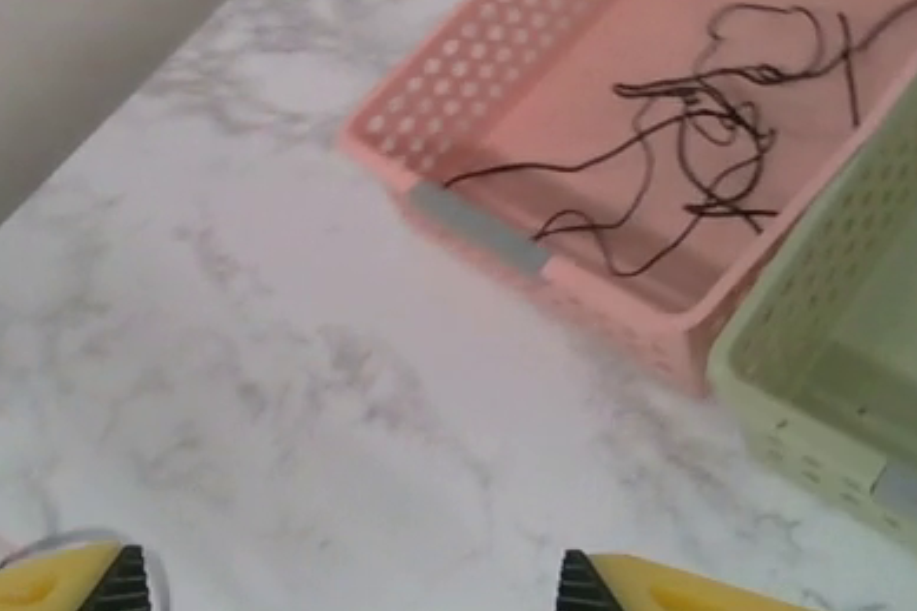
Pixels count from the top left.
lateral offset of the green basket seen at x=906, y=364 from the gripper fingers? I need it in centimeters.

22.6 cm to the right to line up with the green basket seen at x=906, y=364.

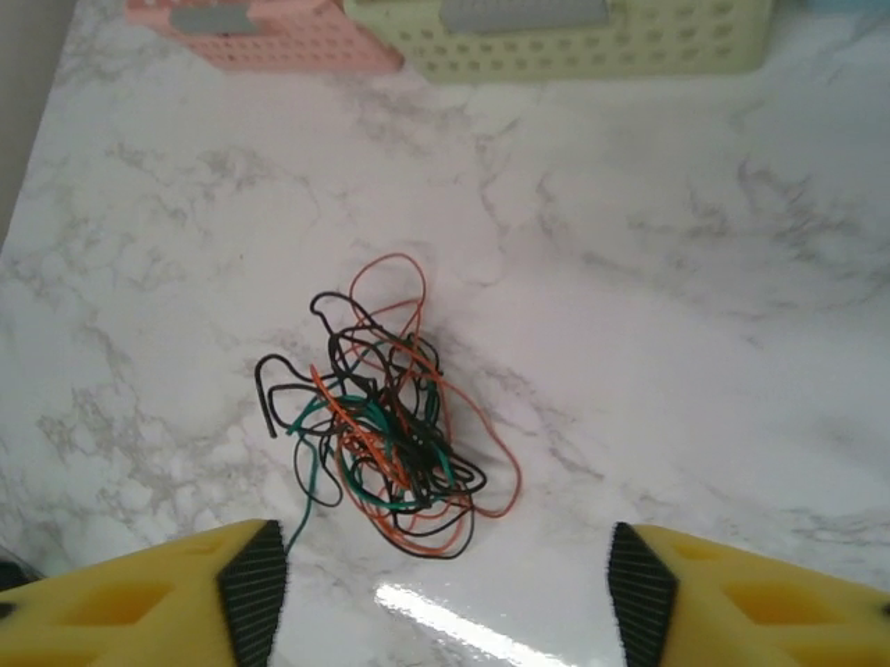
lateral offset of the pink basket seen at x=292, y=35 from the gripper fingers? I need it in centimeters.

10.2 cm to the left to line up with the pink basket seen at x=292, y=35.

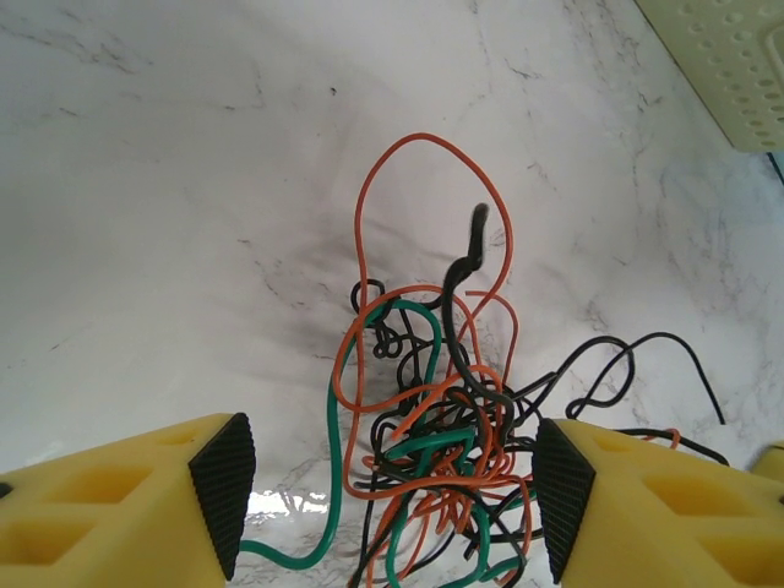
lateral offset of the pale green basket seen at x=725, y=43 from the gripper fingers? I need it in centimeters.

17.4 cm to the right to line up with the pale green basket seen at x=725, y=43.

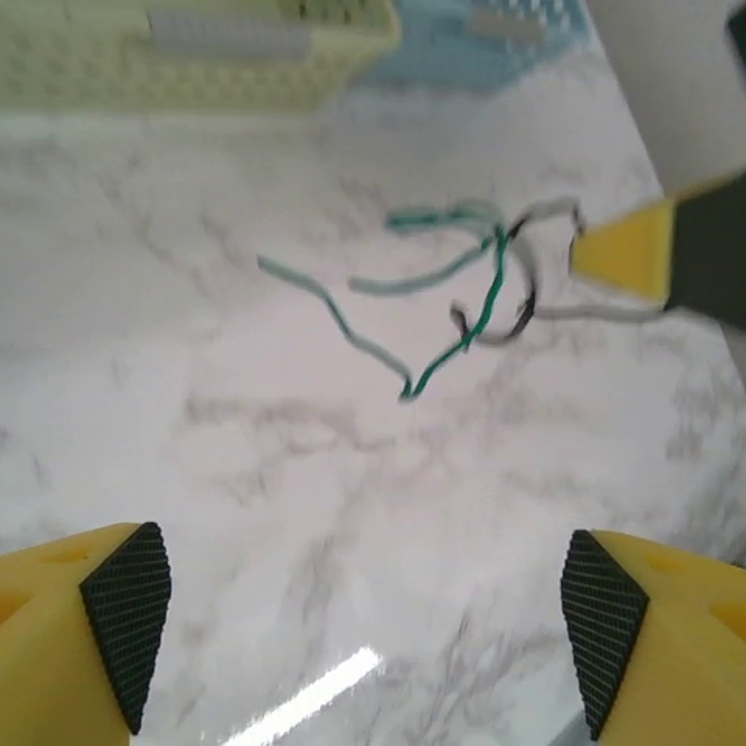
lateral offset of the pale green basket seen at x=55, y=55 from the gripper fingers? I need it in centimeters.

13.3 cm to the left to line up with the pale green basket seen at x=55, y=55.

